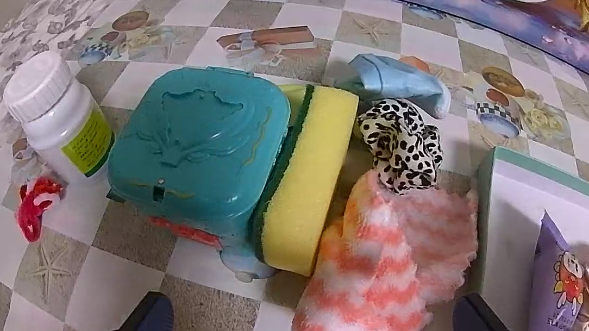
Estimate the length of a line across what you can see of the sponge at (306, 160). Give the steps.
Actual size: about 9.7 cm
Opposite edges: (276, 267), (327, 87)
Size in pixels = sqrt((327 - 276)^2 + (267 - 87)^2) = 187 px
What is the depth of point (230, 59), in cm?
28.4
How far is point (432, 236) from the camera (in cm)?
21.2
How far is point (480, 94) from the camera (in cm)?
28.0
